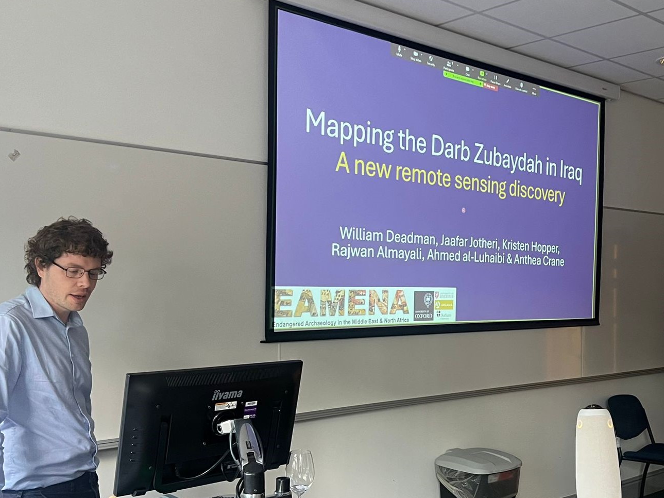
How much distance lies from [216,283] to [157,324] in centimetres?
32

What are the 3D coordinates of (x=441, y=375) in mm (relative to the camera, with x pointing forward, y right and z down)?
(3994, 591, 681)

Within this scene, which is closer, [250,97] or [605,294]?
[250,97]

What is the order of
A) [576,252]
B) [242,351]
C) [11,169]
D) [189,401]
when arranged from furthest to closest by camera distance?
[576,252] > [242,351] > [11,169] > [189,401]

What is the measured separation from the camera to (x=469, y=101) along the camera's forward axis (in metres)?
4.18

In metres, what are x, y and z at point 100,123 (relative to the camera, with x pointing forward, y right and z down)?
(2.79, -0.87, -0.47)

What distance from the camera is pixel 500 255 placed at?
433 cm

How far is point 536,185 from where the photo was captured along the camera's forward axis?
457 centimetres

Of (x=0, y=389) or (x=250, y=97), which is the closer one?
(x=0, y=389)

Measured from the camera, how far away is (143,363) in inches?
113

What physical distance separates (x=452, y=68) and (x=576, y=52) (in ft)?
2.87

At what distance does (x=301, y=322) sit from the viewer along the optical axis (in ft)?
11.1

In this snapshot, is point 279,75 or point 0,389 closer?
point 0,389

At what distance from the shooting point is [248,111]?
3.25m

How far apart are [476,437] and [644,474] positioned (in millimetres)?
1751

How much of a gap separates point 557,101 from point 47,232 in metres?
3.49

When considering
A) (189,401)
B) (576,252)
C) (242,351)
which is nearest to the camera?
(189,401)

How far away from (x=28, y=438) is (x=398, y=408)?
2.16 meters

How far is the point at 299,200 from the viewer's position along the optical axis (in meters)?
3.41

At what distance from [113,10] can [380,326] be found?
74.8 inches

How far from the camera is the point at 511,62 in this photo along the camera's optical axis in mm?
4389

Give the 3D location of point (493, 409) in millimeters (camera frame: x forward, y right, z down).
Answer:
(4333, 946, 942)

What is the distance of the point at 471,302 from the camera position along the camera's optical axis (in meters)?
4.15
